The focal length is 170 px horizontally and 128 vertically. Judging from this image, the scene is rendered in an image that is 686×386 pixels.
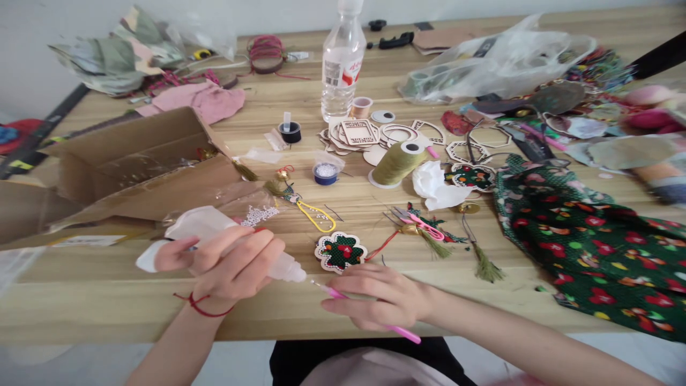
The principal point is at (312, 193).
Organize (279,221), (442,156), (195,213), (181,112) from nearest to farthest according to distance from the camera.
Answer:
(195,213), (181,112), (279,221), (442,156)

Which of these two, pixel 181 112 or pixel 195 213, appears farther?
pixel 181 112

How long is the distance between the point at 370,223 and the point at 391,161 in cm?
13.9

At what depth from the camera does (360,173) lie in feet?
1.104

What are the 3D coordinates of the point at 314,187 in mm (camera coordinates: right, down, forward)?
(3, -16, 330)

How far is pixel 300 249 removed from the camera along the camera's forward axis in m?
0.277

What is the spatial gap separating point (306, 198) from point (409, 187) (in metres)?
0.202

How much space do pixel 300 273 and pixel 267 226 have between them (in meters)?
0.159

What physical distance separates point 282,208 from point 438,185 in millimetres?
290

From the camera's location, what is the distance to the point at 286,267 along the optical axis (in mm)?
149

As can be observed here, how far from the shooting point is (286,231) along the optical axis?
0.292 m

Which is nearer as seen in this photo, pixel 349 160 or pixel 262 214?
pixel 262 214

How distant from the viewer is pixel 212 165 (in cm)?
20.2

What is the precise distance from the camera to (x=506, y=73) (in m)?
0.335

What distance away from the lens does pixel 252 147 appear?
1.266 feet

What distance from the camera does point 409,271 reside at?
0.253m

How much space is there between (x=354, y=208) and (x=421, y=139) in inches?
9.86

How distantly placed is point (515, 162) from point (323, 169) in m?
0.308

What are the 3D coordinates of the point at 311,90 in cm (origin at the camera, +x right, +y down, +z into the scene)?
(-0.4, -38.9, 47.3)

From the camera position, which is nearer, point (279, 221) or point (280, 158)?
point (279, 221)

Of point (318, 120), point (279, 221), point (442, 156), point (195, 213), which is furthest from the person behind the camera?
point (318, 120)

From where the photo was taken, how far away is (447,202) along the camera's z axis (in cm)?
28.1

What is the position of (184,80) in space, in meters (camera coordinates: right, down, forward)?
(-0.366, -0.431, 0.479)
